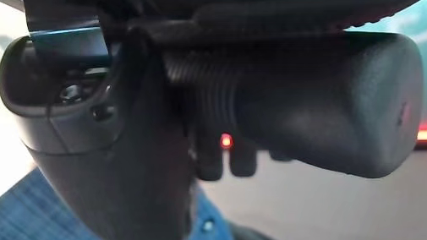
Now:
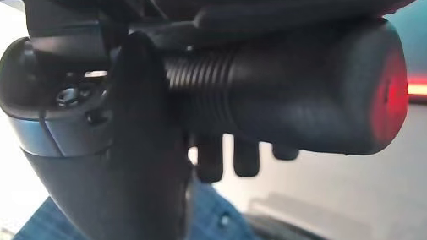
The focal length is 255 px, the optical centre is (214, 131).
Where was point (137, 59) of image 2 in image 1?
on the gripper
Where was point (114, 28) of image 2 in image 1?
on the gripper
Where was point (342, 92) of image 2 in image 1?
moved
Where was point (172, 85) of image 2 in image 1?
moved
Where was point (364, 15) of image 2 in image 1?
on the gripper
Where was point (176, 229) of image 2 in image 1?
on the gripper
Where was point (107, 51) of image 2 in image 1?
on the gripper
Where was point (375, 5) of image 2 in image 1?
on the gripper
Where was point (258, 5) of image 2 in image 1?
on the gripper
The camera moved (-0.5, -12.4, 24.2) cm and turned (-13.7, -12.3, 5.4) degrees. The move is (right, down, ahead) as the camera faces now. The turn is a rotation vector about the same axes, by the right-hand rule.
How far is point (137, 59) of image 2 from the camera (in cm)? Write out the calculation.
In image 1: it moves with the camera, so can't triangulate
Estimated depth ≈ 6.4 cm
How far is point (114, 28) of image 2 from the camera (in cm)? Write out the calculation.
In image 1: it moves with the camera, so can't triangulate
Estimated depth ≈ 5.9 cm
